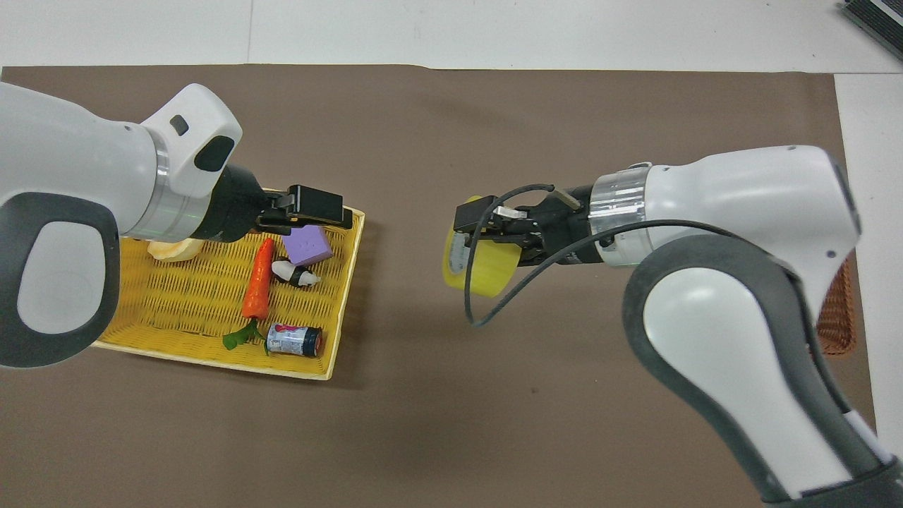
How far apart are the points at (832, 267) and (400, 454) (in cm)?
69.0
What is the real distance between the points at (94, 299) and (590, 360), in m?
0.741
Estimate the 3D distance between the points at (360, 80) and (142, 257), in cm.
50.5
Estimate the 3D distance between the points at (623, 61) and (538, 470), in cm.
77.8
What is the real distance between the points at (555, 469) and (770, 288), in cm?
66.1
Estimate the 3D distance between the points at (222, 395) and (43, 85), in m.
0.695
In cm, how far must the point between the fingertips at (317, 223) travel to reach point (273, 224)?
9.0
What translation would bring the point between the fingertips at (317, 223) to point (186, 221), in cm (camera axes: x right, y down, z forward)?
-5.5, 1.0, -18.0
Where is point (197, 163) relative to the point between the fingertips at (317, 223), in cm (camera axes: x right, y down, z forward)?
-3.8, -3.4, -19.7
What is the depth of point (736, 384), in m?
0.274
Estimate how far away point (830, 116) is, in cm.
92.6
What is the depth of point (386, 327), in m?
0.858
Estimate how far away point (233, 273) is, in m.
0.858
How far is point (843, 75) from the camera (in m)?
0.938
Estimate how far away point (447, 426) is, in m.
0.844
